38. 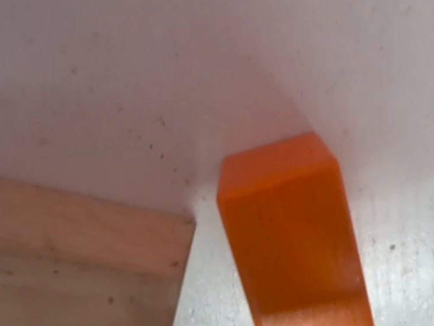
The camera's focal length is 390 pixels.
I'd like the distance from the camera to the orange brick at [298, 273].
0.097 metres
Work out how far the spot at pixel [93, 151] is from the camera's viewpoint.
0.121 metres
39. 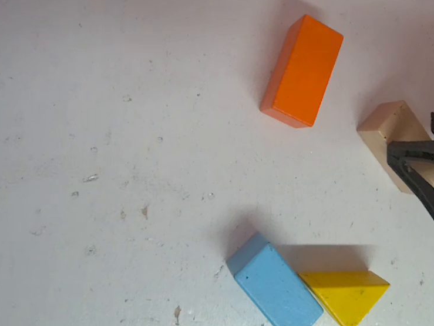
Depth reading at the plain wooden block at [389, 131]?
0.245 metres
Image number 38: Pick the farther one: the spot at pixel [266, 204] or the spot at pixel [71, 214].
the spot at pixel [71, 214]
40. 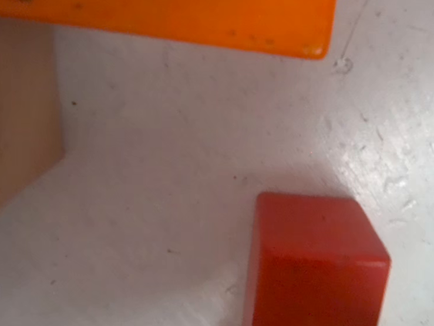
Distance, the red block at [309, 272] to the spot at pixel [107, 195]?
0.059 metres
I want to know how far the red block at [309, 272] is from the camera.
0.082 metres
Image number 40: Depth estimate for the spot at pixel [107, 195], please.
0.113 metres
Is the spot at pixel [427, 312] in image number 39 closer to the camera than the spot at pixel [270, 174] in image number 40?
no
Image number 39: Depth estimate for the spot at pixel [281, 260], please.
0.238 metres
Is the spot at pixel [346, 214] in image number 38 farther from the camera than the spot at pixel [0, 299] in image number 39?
no
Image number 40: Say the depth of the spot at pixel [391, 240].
0.113 metres
